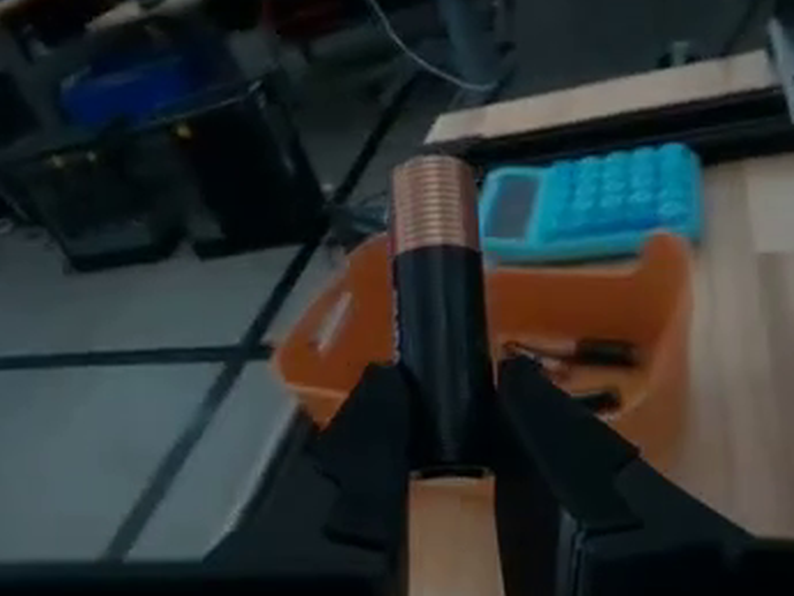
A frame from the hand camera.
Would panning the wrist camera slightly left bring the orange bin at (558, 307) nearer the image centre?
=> no
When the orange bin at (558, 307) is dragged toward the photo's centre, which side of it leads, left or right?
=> left
